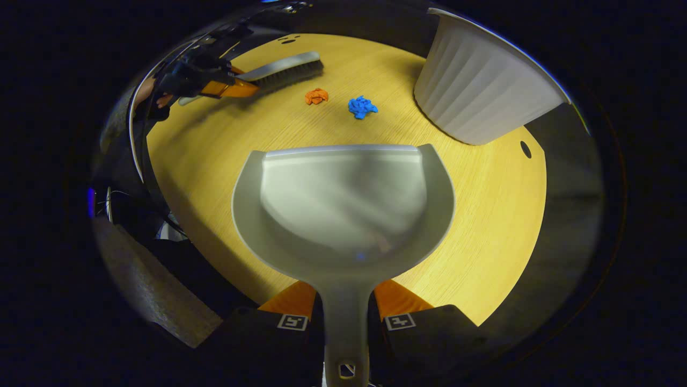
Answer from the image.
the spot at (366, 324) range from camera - 7 centimeters.
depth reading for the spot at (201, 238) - 19 centimeters.
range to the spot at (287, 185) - 18 centimeters.
